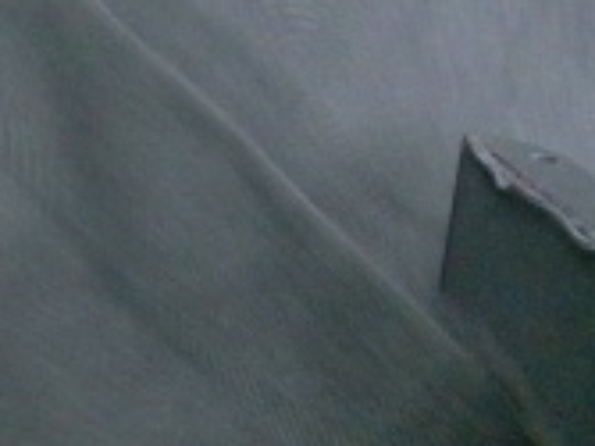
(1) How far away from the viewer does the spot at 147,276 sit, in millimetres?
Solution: 140
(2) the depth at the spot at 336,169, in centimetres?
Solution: 15.1
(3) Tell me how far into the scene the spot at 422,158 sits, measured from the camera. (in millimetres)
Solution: 152
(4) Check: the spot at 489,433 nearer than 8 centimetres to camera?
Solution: No
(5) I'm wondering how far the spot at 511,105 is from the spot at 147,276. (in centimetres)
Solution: 7.8
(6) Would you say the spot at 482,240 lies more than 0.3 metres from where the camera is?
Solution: No
